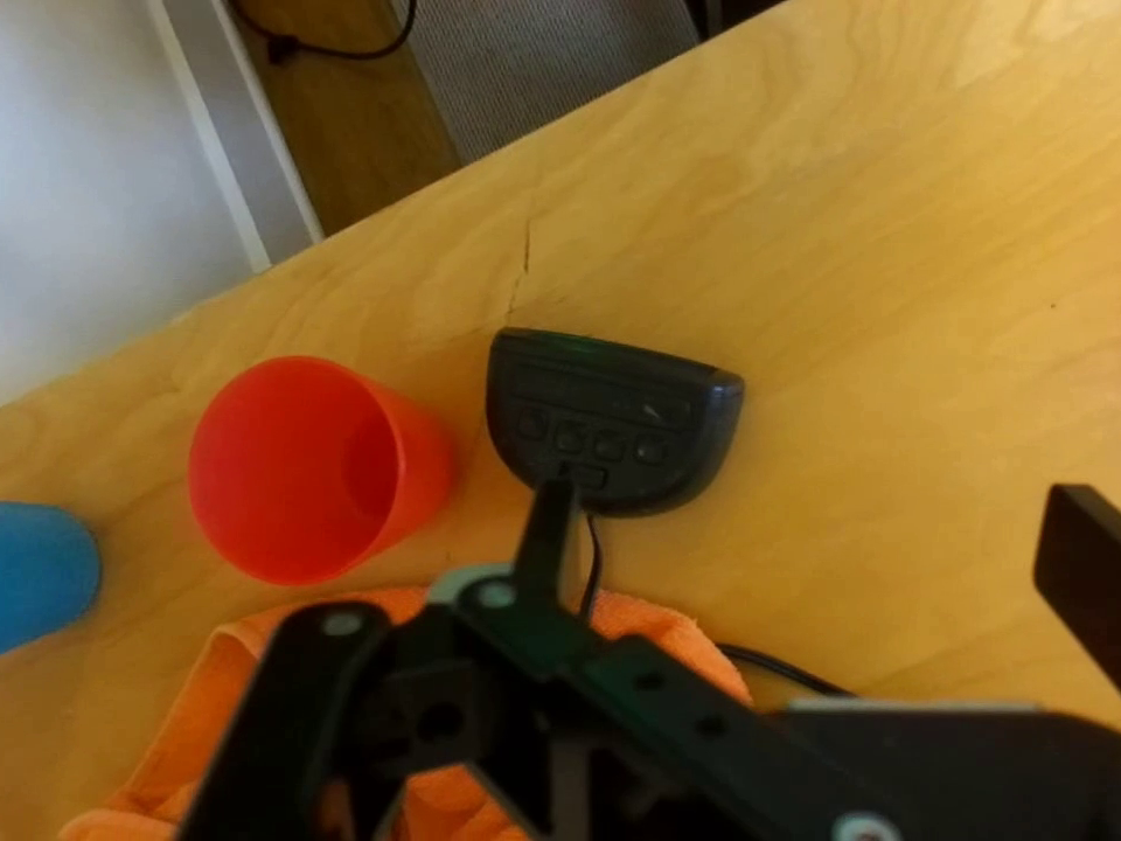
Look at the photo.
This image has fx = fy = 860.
- If every pixel's y were replaced by height minus y, which side would the blue cup land on, left or right?
- Left
- If the goal is to get the blue cup farther from the photo's vertical midline, should I tap its left or right side?
- Right
